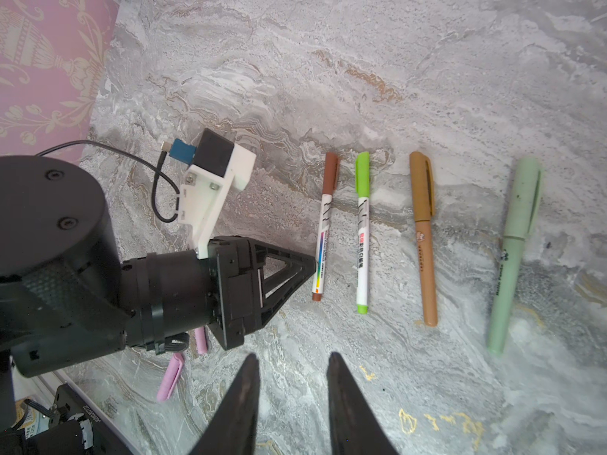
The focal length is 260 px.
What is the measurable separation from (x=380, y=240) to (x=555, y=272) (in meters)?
0.121

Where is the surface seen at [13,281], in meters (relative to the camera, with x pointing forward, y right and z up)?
(0.085, -0.103, -0.018)

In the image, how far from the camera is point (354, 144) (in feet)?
0.872

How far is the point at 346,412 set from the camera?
0.069 m

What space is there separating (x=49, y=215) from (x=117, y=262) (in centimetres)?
4.1

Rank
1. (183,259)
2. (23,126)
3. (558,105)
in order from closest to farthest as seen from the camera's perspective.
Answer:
(183,259) → (558,105) → (23,126)

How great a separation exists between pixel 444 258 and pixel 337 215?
0.327ft

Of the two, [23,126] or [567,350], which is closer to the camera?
[567,350]

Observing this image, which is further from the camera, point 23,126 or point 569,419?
point 23,126

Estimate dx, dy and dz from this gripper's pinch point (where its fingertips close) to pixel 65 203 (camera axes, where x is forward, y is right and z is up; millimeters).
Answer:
(6, -96, 58)

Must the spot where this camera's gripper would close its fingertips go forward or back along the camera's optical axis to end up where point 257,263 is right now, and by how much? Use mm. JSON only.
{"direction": "forward", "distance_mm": 96}

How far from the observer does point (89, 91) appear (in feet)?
1.787

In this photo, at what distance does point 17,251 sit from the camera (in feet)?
0.283

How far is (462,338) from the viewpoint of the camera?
0.210m

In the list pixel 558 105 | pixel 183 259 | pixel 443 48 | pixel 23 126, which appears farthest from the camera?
pixel 23 126

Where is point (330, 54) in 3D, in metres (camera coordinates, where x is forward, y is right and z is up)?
(0.291, 0.030, 0.184)

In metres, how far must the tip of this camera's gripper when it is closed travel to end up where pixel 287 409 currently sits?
0.205

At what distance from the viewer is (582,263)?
7.44 inches

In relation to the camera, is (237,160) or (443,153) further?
(443,153)

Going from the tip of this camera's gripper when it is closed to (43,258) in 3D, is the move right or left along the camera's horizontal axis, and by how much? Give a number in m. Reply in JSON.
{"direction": "left", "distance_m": 0.090}

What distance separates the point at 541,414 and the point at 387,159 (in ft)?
0.689

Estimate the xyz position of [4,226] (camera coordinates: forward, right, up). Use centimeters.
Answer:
(8.9, -11.2, 0.0)

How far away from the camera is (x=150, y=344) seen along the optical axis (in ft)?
0.558

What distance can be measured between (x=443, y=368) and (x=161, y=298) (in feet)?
0.721

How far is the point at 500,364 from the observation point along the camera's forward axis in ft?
0.655

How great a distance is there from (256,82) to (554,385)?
0.392 meters

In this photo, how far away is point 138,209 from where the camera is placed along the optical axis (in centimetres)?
39.9
